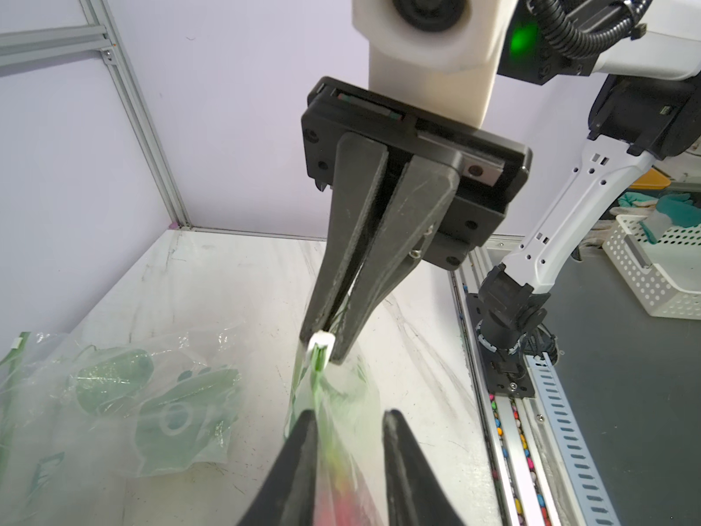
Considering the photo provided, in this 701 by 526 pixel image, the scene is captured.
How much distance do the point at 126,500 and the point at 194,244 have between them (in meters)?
0.492

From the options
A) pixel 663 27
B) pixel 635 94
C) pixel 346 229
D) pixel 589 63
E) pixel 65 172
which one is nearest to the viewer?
pixel 346 229

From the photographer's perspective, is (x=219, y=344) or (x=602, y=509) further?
(x=219, y=344)

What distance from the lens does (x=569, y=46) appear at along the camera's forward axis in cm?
16.6

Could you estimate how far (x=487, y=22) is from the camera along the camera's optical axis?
0.239ft

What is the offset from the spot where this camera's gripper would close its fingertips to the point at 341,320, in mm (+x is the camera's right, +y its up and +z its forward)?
(-5, 29, 20)

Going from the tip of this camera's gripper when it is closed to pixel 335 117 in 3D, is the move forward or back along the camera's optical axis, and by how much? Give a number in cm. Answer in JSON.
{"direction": "forward", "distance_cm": 2.9}

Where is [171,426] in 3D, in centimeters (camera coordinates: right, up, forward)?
(-25.5, -21.9, 42.9)

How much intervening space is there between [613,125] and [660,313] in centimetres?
45.4

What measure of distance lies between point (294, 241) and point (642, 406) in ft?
2.338

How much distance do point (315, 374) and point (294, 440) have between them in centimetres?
2.9

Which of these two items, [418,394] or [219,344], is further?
[219,344]

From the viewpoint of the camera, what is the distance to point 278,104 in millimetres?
620

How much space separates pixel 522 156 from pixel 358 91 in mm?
73

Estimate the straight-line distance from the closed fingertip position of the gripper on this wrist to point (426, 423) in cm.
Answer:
39.7

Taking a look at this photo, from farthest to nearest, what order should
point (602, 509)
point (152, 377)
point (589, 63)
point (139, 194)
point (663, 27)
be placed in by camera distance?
point (139, 194)
point (152, 377)
point (602, 509)
point (663, 27)
point (589, 63)

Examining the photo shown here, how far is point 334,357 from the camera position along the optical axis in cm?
11.3

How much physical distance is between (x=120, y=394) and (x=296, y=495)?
541 millimetres

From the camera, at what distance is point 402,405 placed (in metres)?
0.455

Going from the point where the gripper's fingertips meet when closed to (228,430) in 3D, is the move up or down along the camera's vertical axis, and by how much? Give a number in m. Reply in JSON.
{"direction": "down", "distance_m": 0.173}

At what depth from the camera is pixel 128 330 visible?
545 millimetres

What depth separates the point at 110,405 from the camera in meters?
0.450

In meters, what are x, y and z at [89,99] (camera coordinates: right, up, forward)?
(-0.489, 0.288, 0.558)

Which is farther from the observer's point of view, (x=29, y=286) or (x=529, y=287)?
(x=29, y=286)

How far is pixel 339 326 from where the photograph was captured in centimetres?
11.5

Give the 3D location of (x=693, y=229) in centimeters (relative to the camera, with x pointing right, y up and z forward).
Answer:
(78.6, 7.3, 66.3)

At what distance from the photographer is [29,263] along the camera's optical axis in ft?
1.603
